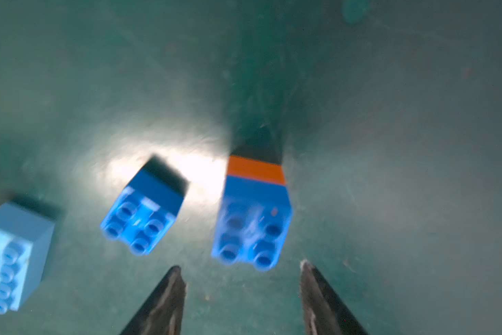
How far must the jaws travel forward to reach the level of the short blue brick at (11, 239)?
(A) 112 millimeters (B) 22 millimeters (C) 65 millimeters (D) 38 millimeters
(D) 38 millimeters
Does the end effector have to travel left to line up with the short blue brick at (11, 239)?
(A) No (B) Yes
(B) Yes
